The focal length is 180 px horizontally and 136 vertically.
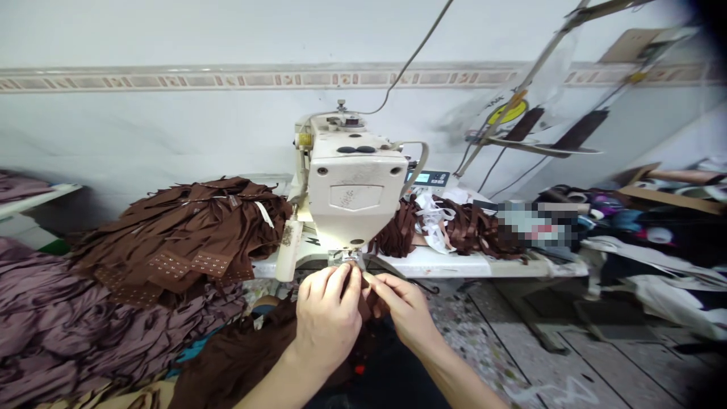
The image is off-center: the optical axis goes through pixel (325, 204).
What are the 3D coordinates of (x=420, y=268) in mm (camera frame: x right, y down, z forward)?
(240, 212, 450)

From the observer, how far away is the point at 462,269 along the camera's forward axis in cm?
44.7

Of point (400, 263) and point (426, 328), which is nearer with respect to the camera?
point (426, 328)

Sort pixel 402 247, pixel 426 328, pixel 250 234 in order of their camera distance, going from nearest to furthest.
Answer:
1. pixel 426 328
2. pixel 250 234
3. pixel 402 247

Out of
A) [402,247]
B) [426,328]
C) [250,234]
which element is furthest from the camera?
[402,247]

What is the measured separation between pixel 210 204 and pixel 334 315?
45.0cm

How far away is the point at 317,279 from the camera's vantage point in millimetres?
270

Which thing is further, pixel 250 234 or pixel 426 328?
pixel 250 234

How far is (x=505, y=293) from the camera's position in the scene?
106.3 centimetres

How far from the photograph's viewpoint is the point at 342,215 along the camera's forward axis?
18.5cm

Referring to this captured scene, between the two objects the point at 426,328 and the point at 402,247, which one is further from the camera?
the point at 402,247

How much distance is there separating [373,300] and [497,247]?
0.450m

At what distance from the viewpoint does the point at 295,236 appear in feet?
0.694

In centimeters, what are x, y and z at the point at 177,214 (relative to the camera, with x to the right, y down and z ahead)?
(-37.0, 3.3, 44.6)

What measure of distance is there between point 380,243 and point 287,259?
1.161 feet

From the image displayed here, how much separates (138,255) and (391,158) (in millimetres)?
535

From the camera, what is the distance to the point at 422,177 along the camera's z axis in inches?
26.49

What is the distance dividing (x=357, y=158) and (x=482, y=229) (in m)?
0.578

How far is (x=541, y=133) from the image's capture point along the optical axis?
538 millimetres

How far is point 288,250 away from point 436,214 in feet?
1.703

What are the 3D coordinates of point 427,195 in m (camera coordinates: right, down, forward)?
(0.331, -0.040, 0.582)

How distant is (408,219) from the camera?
53.1 centimetres

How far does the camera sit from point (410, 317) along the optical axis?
9.23 inches
